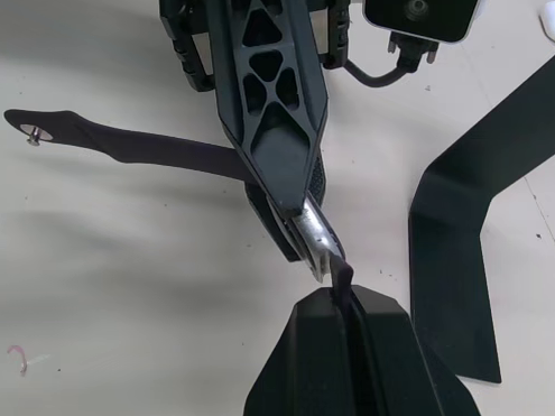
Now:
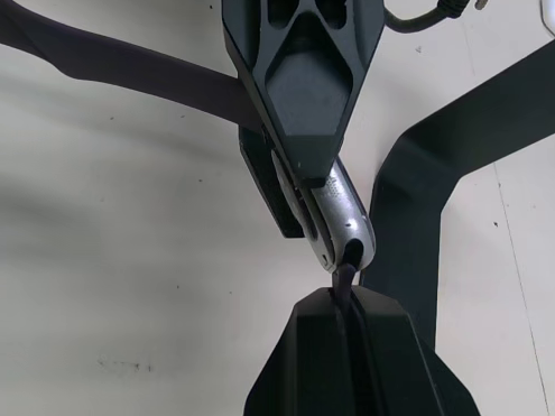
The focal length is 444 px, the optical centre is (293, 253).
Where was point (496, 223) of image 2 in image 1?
[539, 235]
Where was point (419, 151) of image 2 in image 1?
[446, 182]
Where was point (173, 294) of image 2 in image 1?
[240, 351]
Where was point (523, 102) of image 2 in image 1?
[534, 119]
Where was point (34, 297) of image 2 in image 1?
[122, 371]
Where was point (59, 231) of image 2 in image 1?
[136, 309]
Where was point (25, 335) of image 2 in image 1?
[119, 406]
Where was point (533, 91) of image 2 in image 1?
[541, 108]
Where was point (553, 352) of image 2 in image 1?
out of view
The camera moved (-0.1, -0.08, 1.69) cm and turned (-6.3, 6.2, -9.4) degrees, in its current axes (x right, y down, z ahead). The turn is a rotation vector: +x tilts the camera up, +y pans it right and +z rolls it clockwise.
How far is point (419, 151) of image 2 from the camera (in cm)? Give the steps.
In image 1: (446, 182)
Lens distortion: small
Corrected for the turn = (446, 182) rotated by (6.3, -6.2, 9.4) degrees = (410, 156)
Disparity in x = 410 - 419 = -9 px, too small to triangulate
Depth ~ 27.5 cm
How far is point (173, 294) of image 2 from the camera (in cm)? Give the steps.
In image 1: (240, 351)
Lens distortion: small
Corrected for the turn = (240, 351) rotated by (6.3, -6.2, 9.4) degrees = (180, 289)
Disparity in x = 180 - 173 = 7 px, too small to triangulate
Depth ~ 18.5 cm
